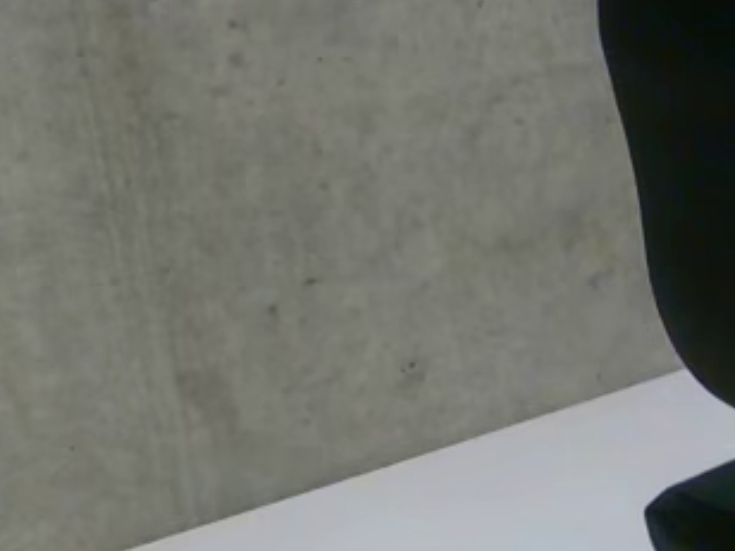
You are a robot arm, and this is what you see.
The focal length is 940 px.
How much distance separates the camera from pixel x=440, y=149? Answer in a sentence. Pixel x=440, y=149 appears at a camera distance of 815 millimeters.
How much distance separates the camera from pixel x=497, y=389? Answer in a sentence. Pixel x=497, y=389 appears at a camera distance of 852 millimeters.
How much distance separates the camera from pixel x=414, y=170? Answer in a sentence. Pixel x=414, y=170 appears at a camera distance of 805 millimeters.
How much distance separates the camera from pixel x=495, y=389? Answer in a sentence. Pixel x=495, y=389 appears at a camera distance of 851 millimeters.
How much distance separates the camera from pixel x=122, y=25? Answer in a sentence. Pixel x=122, y=25 appears at a camera distance of 689 millimeters.
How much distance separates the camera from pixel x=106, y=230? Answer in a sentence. Pixel x=106, y=230 appears at a camera distance of 691 millimeters.
